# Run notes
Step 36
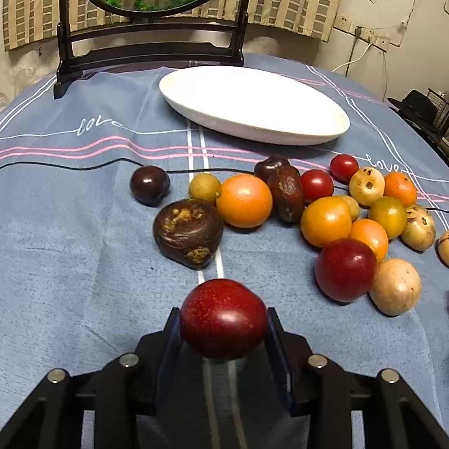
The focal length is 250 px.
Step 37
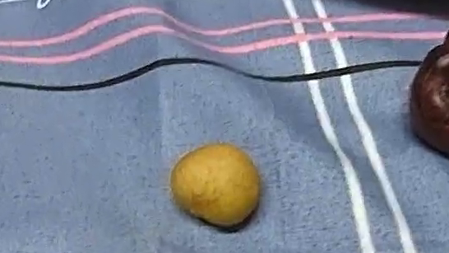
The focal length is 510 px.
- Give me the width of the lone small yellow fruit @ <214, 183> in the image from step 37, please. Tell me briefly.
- I'd estimate 0.029 meters.
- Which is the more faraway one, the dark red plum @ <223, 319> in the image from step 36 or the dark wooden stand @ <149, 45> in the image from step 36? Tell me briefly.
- The dark wooden stand is more distant.
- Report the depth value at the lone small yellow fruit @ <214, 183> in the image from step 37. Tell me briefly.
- The depth is 0.149 meters.
